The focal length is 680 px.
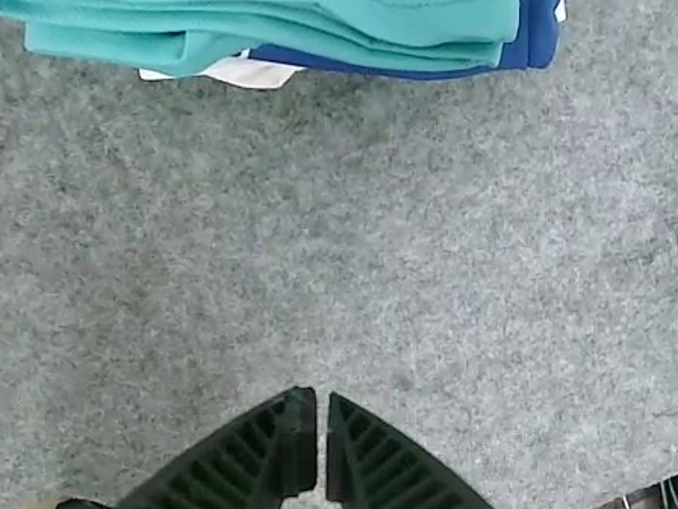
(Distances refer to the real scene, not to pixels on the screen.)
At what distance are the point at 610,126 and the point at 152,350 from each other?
0.194m

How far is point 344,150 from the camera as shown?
0.252 meters

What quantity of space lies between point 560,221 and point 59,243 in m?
0.186

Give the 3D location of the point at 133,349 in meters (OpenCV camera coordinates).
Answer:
(-0.075, 0.035, 0.251)

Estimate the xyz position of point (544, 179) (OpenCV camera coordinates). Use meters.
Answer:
(0.079, -0.029, 0.264)

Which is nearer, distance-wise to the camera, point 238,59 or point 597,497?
point 238,59

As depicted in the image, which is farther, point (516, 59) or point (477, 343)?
point (477, 343)

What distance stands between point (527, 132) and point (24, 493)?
0.230m

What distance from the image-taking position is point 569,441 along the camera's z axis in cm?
28.2

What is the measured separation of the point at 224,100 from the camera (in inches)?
9.57

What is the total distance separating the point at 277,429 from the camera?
4.68 inches

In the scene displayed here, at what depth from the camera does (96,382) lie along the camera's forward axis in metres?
0.251

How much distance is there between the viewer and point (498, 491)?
28.1 centimetres

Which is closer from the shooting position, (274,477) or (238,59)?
(274,477)

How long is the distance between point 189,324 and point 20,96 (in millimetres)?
95

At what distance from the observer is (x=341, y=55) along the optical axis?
0.198m

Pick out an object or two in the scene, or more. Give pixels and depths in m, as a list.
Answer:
- white shirt (229, 71): 0.229 m
- grey table (501, 281): 0.267 m

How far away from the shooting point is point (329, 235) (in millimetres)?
255
